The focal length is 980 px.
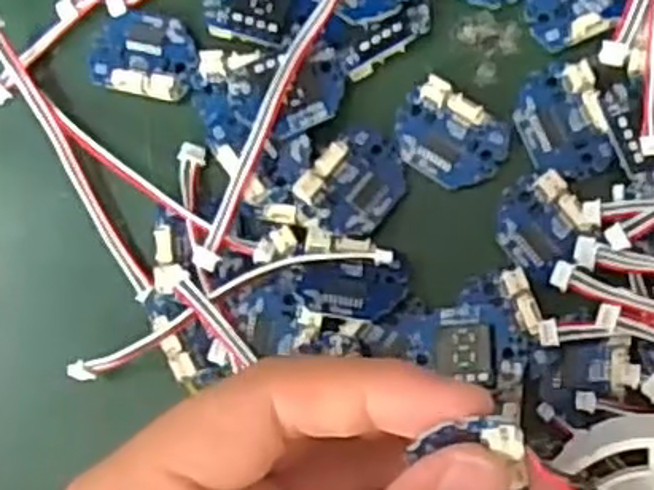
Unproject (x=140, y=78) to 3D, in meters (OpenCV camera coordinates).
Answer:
(-0.049, -0.044, 0.269)

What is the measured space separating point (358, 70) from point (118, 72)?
2.53 inches

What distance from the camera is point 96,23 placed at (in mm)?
277

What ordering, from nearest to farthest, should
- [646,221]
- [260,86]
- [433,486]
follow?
1. [433,486]
2. [646,221]
3. [260,86]

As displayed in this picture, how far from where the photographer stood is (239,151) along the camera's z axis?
0.254 meters

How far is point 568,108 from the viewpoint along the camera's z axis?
0.246 m

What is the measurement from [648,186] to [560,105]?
0.107ft

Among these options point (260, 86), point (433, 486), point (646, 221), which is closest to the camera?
point (433, 486)

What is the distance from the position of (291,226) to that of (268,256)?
0.010 m

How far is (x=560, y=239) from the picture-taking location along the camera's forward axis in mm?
242

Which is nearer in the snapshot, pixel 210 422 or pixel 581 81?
pixel 210 422

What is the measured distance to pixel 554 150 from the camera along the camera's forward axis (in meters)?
0.246

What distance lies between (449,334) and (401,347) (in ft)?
0.047

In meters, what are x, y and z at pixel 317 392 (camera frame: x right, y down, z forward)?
(-0.002, 0.027, 0.179)

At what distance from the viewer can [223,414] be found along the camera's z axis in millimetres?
175

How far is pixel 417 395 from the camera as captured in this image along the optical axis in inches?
7.06

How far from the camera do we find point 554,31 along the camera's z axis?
0.250m

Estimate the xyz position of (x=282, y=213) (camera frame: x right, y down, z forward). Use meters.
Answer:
(-0.011, -0.008, 0.255)

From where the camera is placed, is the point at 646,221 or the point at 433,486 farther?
the point at 646,221

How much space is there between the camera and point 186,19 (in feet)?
0.890

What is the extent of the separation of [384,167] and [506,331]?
2.09 inches

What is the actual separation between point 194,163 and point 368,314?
63 millimetres

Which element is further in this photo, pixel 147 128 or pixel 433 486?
pixel 147 128
